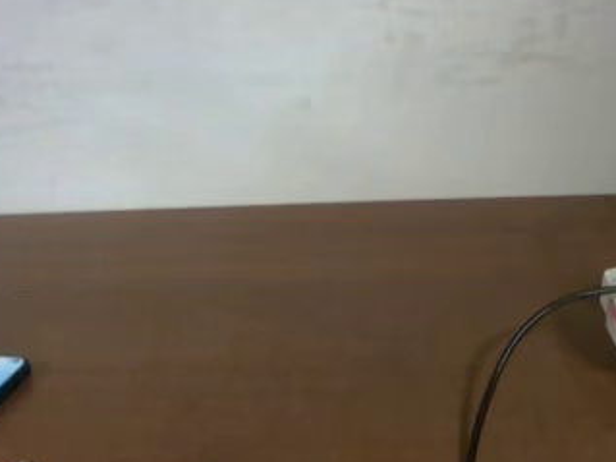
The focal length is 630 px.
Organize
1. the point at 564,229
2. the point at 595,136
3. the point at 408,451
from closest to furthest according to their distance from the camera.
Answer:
1. the point at 408,451
2. the point at 564,229
3. the point at 595,136

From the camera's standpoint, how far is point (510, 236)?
20.82 inches

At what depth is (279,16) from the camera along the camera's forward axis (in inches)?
22.15

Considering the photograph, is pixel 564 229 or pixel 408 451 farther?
pixel 564 229

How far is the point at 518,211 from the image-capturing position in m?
0.57

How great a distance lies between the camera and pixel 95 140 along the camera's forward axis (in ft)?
2.08

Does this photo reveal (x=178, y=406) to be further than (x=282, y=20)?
No

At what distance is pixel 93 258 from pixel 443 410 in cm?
35.6

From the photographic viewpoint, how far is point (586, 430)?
317 mm

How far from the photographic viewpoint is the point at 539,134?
1.890ft

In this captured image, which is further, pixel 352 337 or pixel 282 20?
pixel 282 20

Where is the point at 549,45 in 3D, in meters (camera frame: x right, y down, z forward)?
(0.212, -0.163, 0.543)

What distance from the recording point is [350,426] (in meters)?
0.34

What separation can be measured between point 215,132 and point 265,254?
0.14 meters

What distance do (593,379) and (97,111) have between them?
0.50m

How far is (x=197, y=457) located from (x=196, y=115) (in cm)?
36.2

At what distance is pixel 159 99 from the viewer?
0.61 m

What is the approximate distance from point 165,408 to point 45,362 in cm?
10.9

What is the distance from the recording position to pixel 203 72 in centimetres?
59.2

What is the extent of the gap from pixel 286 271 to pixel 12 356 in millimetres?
204

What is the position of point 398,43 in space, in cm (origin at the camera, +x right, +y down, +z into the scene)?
(8.1, -16.5, 56.0)

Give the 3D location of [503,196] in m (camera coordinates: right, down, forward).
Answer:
(0.193, -0.034, 0.607)

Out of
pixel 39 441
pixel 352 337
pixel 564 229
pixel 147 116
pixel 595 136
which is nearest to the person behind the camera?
pixel 39 441
